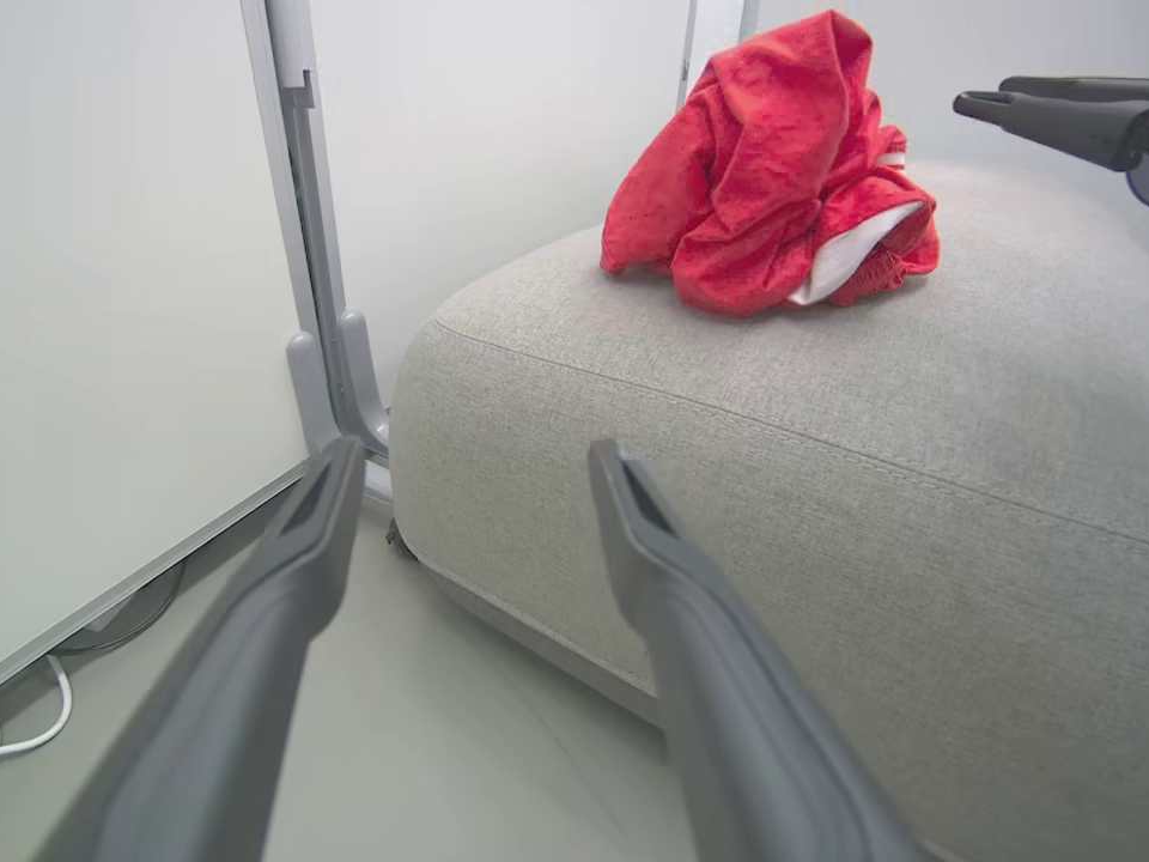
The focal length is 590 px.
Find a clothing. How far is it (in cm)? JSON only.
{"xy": [758, 180], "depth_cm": 33.4}
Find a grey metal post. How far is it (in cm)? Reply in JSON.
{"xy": [315, 238], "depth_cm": 65.8}
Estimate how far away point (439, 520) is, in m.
0.490
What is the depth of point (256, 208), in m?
0.581
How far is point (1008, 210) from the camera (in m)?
0.586
